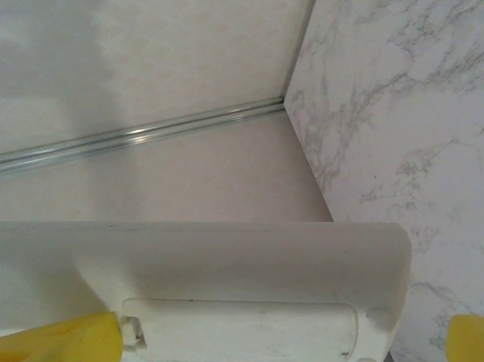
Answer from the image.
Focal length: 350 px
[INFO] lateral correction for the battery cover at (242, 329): Left.
